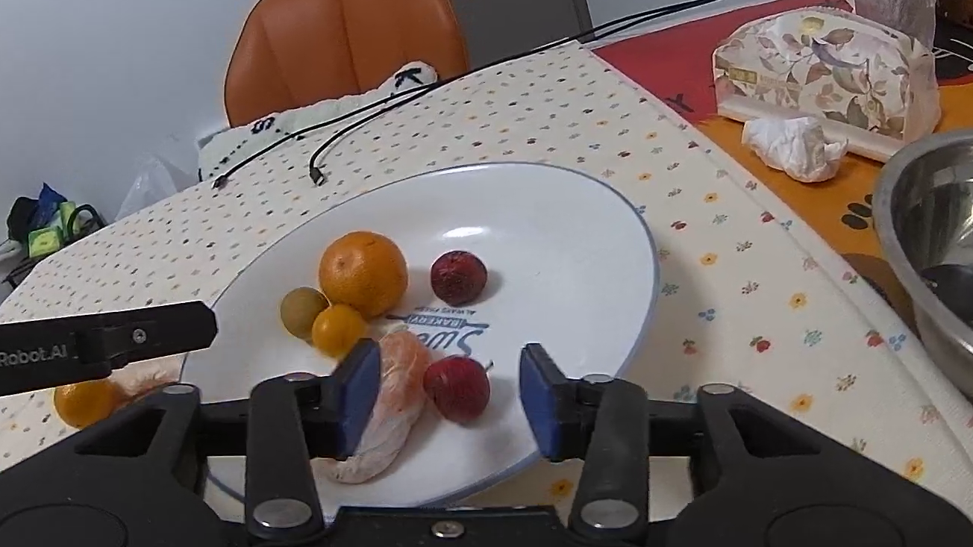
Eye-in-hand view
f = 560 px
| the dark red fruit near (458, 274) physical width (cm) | 2.5 |
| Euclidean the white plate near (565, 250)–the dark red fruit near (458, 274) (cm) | 5.0 |
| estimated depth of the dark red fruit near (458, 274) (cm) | 25.1 |
